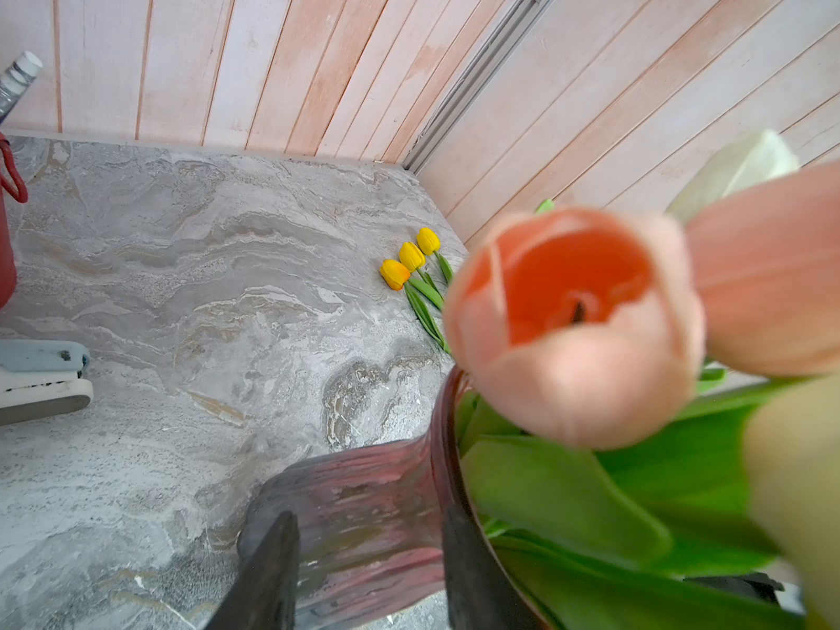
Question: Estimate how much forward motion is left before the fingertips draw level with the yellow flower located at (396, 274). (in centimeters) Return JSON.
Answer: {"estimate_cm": 39.5}

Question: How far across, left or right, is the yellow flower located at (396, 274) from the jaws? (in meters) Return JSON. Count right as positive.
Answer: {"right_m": 0.034}

